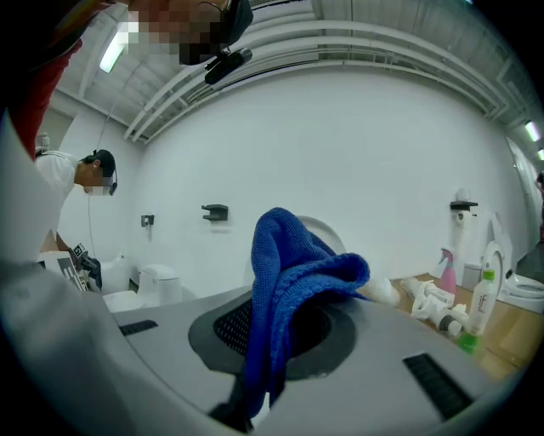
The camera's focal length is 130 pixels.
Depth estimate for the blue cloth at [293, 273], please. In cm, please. 8.0
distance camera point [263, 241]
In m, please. 0.090
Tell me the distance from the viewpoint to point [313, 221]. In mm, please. 420
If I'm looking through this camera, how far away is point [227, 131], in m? 1.052
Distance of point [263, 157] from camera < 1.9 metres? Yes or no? yes
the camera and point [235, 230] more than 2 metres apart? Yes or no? no
